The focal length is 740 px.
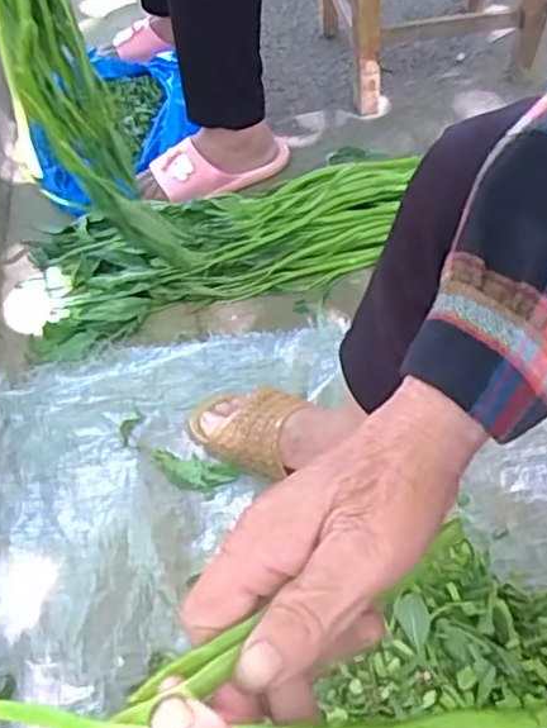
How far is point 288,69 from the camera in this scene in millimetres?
1216

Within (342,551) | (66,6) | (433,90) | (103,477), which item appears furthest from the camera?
(433,90)

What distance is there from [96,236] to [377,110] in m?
0.483

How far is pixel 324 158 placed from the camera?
1.063 meters

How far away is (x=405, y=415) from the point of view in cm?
28.0

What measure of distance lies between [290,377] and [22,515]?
316 millimetres

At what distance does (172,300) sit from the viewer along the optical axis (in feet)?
3.021

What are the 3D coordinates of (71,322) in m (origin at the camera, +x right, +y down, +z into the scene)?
(-0.247, -0.053, 0.900)

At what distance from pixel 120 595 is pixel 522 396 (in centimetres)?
52.2

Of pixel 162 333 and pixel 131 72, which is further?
pixel 131 72

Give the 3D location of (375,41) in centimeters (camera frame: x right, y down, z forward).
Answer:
(14.8, -46.9, 102.8)

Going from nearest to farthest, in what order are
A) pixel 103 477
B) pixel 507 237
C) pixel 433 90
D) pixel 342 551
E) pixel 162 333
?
pixel 342 551
pixel 507 237
pixel 103 477
pixel 162 333
pixel 433 90

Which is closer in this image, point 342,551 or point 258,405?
point 342,551

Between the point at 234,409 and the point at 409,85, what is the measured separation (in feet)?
2.218

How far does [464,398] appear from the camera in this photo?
11.10 inches

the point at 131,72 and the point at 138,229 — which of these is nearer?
the point at 138,229

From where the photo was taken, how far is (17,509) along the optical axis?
77.9 cm

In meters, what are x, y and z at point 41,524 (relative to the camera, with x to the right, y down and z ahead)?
(-0.232, 0.158, 0.760)

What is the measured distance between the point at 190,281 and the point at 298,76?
0.492 metres

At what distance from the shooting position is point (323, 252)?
93.1 cm

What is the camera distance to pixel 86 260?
0.933 meters

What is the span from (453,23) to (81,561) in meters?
0.880

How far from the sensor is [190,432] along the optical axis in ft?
2.708
